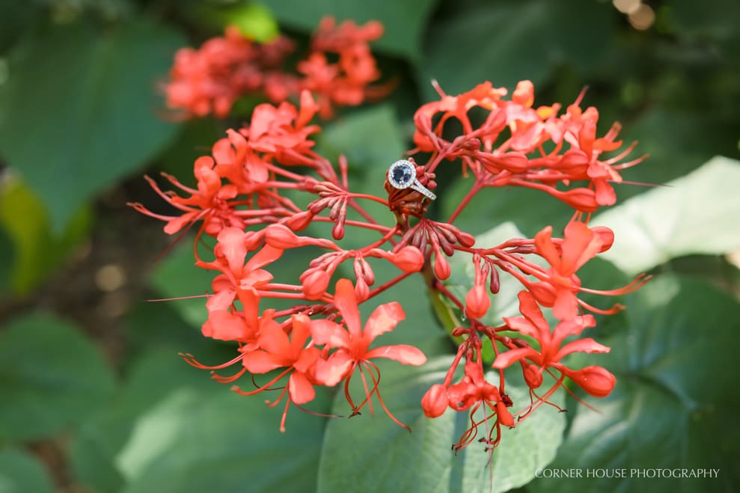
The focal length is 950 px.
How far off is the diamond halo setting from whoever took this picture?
31.6 centimetres.

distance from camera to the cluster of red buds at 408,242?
32.3 centimetres.

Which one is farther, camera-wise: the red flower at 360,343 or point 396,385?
Point 396,385.

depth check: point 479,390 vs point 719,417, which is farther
Point 719,417.

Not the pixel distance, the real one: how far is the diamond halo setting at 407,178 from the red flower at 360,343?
5.7 centimetres.

